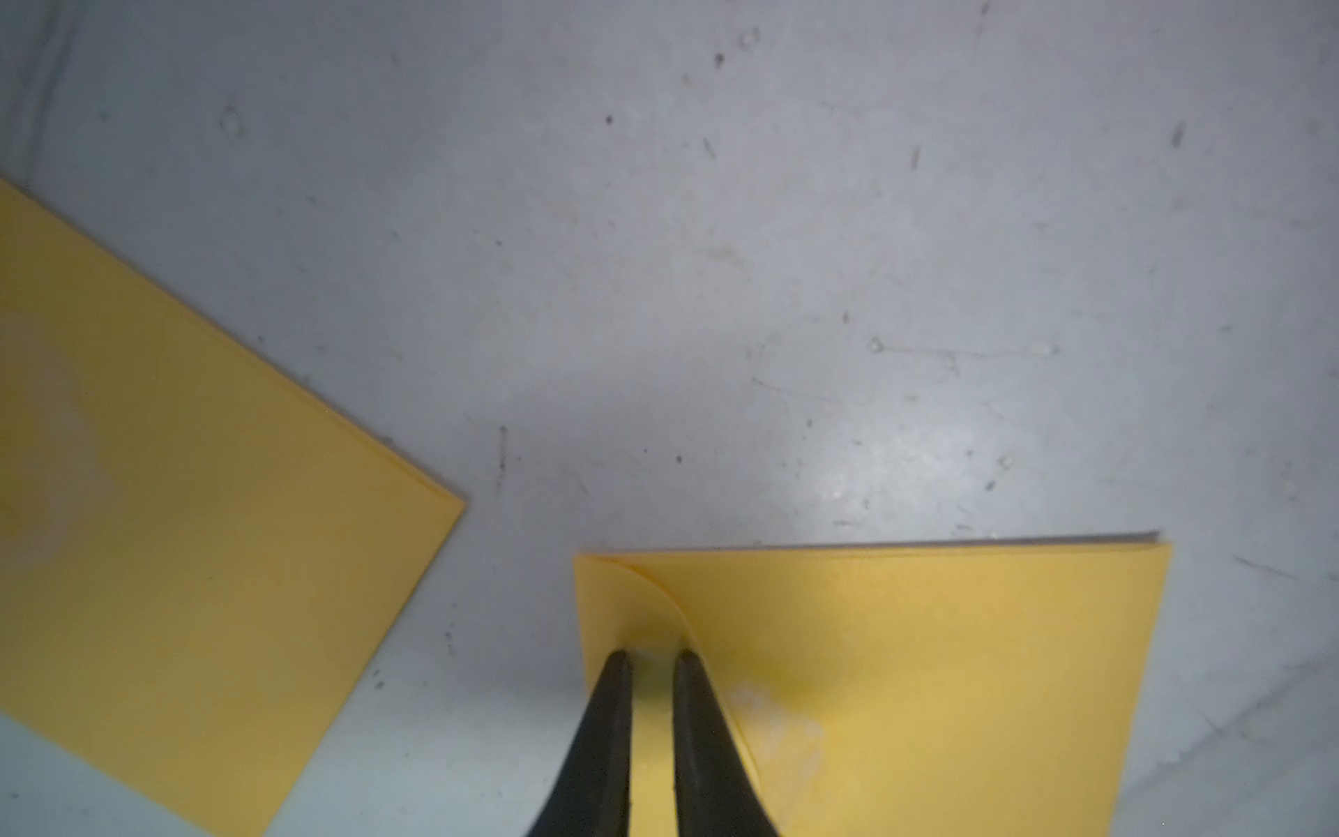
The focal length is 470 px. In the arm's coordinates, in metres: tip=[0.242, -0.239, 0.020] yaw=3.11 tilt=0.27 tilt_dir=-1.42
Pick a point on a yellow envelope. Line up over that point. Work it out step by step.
Yellow envelope: at (943, 690)
Where the gripper would land: (659, 674)
Gap right in the image ~ 0.058 m
Gap up in the image ~ -0.002 m
Image right, in the arm's axes = (cos(yaw), sin(yaw)) = (cos(3.11), sin(3.11)) = (-1.000, 0.032)
Image up, in the arm's axes = (-sin(yaw), cos(yaw)) = (-0.032, -1.000)
Move = gap right * image right + gap up * image up = 0.058 * (-1.000, 0.032) + (-0.002) * (-0.032, -1.000) = (-0.058, 0.004) m
New position = tip + move = (0.242, -0.239) + (-0.058, 0.004) = (0.184, -0.235) m
Length of the move = sqrt((-0.058)**2 + 0.004**2) = 0.058 m
Lined up already (within 0.02 m)? 0.058 >= 0.02, so no
